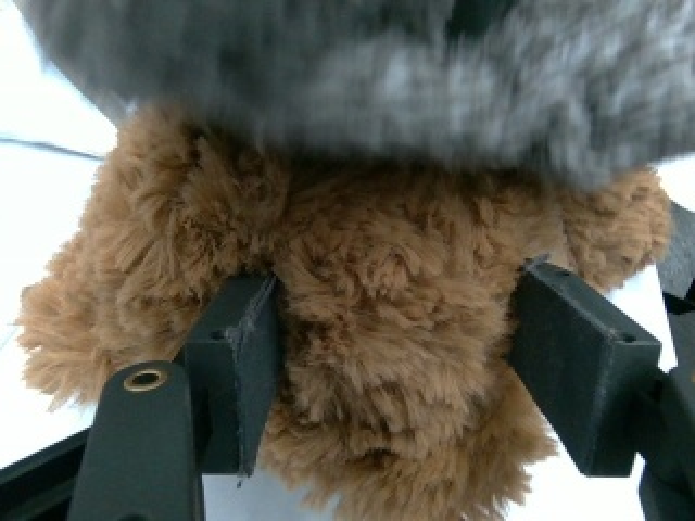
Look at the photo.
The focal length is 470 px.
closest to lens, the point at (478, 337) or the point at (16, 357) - the point at (478, 337)
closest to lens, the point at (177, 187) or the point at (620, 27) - the point at (620, 27)
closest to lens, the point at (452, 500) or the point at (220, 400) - the point at (220, 400)
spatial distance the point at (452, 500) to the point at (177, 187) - 8.4 cm
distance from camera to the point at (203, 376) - 7.0 cm
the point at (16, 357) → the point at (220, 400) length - 18.3 cm
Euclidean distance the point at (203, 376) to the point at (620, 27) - 8.3 cm
